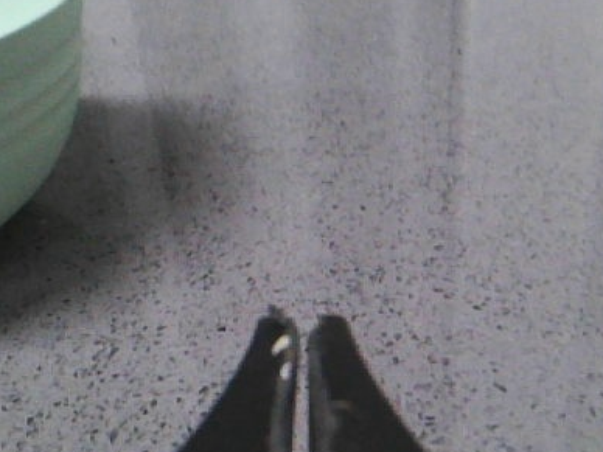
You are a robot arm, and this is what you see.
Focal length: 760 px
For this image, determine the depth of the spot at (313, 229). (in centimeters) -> The spot at (313, 229) sits about 29.7 cm away.
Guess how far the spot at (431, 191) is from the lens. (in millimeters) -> 314 mm, roughly.
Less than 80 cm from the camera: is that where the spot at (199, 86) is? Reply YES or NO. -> YES
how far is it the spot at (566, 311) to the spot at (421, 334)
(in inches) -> Somewhere around 1.9 in.
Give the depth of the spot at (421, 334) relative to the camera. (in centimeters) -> Around 24.5 cm.
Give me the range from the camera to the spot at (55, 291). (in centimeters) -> Estimated at 27.6 cm.
